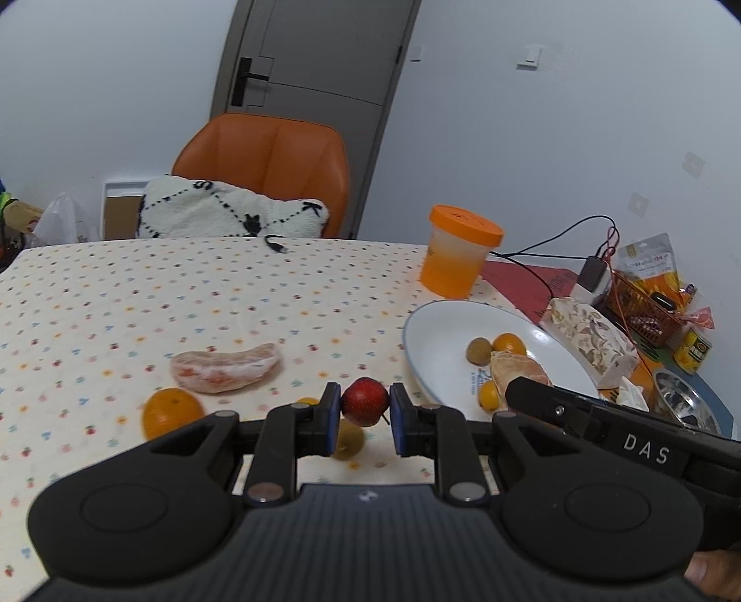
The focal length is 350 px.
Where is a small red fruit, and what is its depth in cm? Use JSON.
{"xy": [365, 401], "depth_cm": 13.7}
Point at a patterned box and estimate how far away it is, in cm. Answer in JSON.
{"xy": [588, 340], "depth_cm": 36.6}
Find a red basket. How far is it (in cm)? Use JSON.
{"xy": [649, 305], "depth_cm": 55.0}
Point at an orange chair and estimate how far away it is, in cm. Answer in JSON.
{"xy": [269, 161], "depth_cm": 83.5}
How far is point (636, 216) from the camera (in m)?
0.65
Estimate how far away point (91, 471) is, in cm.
5.1
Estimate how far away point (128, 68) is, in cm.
92.6
